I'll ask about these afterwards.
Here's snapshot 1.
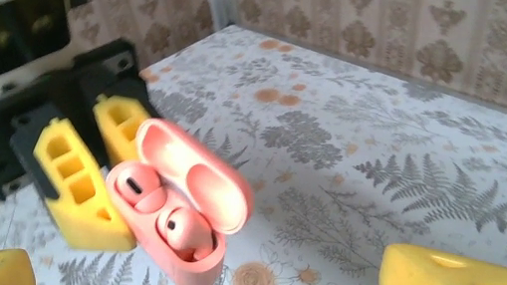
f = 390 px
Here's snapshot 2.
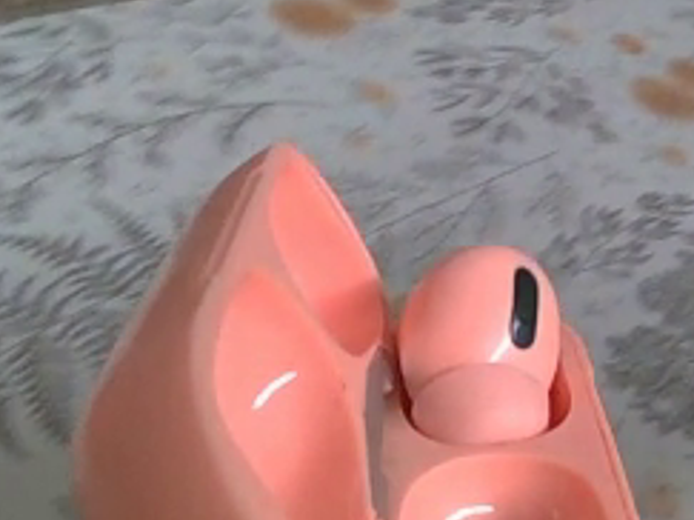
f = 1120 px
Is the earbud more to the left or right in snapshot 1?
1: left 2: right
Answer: 1
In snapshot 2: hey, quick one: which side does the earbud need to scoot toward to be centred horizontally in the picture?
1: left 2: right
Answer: 1
